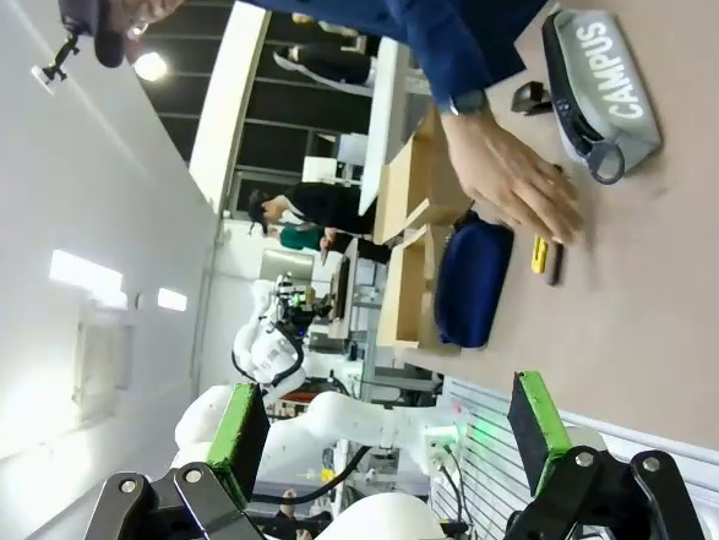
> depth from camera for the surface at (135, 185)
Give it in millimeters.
3375
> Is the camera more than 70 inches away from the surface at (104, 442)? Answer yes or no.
yes
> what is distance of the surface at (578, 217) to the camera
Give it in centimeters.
46.5
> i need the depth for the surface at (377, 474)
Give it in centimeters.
278.3
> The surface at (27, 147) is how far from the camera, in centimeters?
179.8
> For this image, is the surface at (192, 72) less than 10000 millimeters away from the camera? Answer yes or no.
yes
